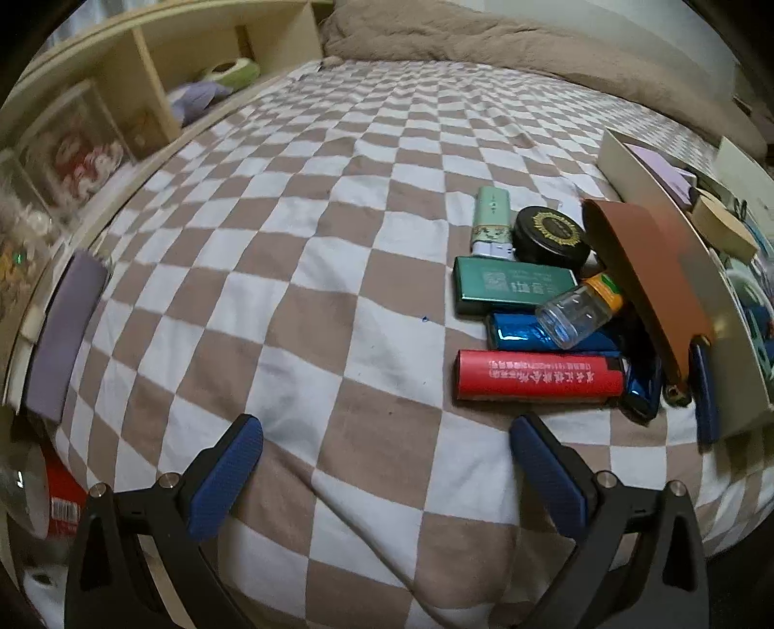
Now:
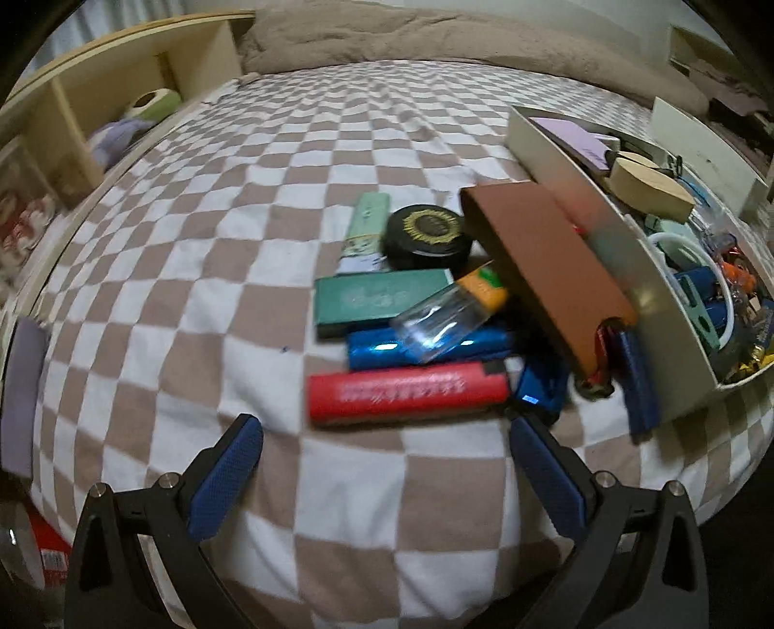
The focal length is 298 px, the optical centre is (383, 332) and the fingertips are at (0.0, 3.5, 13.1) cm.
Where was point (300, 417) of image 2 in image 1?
[442, 388]
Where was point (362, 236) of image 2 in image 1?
[493, 225]
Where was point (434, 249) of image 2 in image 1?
[562, 250]
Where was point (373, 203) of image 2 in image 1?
[496, 197]
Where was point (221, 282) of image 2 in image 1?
[344, 243]
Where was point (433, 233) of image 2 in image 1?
[559, 235]
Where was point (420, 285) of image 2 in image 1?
[551, 279]
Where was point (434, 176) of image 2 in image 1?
[541, 183]
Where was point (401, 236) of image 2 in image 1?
[532, 232]
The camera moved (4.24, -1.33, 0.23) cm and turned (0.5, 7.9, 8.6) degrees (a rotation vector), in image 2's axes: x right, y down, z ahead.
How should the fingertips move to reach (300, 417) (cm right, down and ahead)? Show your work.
Same point in image 1: (442, 388)
Lens distortion: small
With the camera's turn undone = (442, 388) rotated by (-0.5, -7.9, -8.6) degrees = (408, 383)
Shift in x = 408 − 300 = 108 px
Pixels from centre = 408 − 383 = 25 px
Depth = (focal length × move right − pixels from centre × move ahead) ÷ shift = (298 × 4.24 − 25 × 0.23) ÷ 108 = (1263.52 − 5.75) ÷ 108 = 1257.77 ÷ 108 = 11.6 cm
Right of the camera ≈ -3.5 cm
Down from the camera ≈ 3.5 cm
Offset = (right, down, depth) − fingertips = (-3.5, 3.5, 11.6) − (0.0, 3.5, 13.1) = (-3.5, 0.0, -1.5) cm
Between the fingers? maybe
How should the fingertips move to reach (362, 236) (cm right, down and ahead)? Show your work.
Same point in image 1: (493, 225)
Lens distortion: too large to triangulate
Depth by eye ≈ 15.7 cm
Right of the camera ≈ -1.2 cm
Down from the camera ≈ -5.2 cm
Offset = (right, down, depth) − fingertips = (-1.2, -5.2, 15.7) − (0.0, 3.5, 13.1) = (-1.2, -8.7, 2.6) cm
Between the fingers? no
